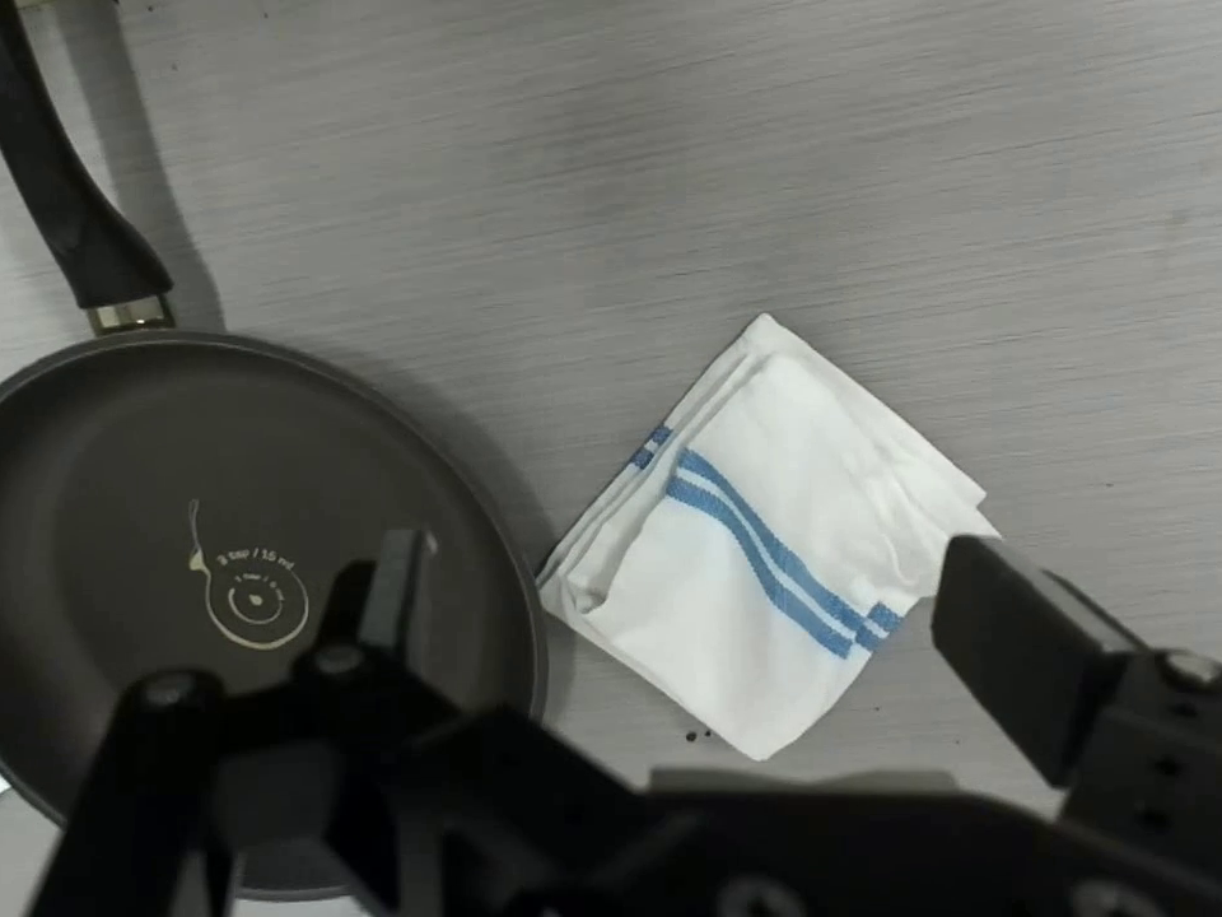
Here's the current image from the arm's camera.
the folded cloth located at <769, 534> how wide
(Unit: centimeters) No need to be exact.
My estimate is 18 centimeters.
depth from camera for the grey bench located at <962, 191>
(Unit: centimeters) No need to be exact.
39 centimeters from the camera.
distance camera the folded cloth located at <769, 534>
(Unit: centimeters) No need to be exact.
Its depth is about 43 centimeters.
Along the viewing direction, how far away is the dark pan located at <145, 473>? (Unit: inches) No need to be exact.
I'd estimate 19 inches.
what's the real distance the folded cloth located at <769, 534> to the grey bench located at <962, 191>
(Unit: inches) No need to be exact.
It comes to 7 inches.
